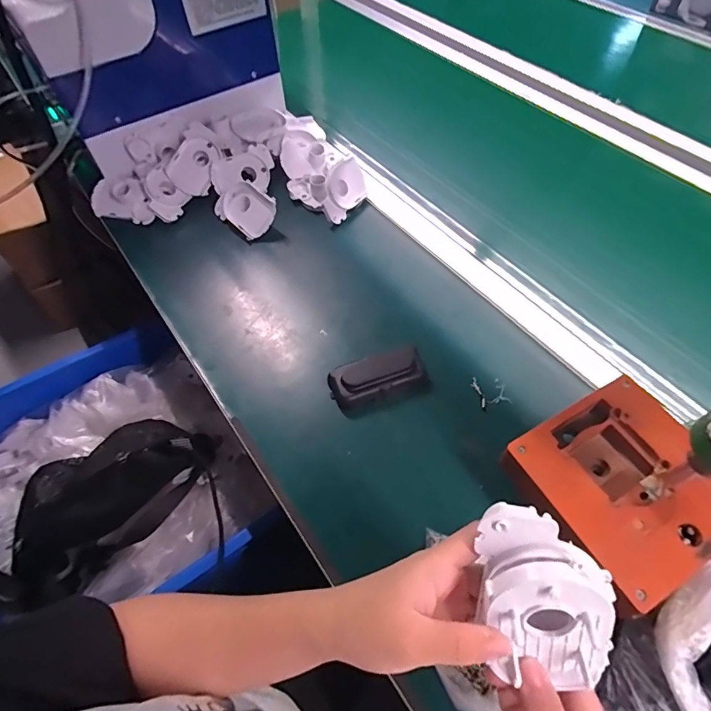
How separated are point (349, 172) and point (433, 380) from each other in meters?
0.347

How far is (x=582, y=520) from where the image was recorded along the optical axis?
36.7cm

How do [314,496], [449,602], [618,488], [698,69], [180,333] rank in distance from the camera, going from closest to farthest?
[449,602] → [618,488] → [314,496] → [180,333] → [698,69]

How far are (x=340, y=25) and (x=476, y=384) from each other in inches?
50.16

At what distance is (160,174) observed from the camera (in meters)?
0.654

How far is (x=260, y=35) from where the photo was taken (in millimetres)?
652

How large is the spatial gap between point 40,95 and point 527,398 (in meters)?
0.723

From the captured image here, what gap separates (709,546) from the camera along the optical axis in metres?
0.341

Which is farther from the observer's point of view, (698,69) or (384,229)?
(698,69)

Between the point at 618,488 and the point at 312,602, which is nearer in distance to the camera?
the point at 312,602

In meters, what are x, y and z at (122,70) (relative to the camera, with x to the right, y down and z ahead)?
(-0.303, -0.371, 0.590)

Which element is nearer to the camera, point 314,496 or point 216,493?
point 314,496

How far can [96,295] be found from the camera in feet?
4.360

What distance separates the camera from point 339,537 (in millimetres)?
449

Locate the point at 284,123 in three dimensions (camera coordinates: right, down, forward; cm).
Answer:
(-11.0, -36.2, 69.8)

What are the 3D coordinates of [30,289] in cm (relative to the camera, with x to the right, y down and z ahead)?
(-92.5, -18.8, 131.6)

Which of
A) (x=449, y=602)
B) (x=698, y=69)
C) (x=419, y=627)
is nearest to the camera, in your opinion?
(x=419, y=627)

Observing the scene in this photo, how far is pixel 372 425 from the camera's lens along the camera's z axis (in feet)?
1.615

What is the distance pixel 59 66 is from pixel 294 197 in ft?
1.021

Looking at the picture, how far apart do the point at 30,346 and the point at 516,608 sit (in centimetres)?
166.5

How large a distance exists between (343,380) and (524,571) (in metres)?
0.288

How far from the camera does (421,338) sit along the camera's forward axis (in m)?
0.545

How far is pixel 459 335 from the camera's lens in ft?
1.820
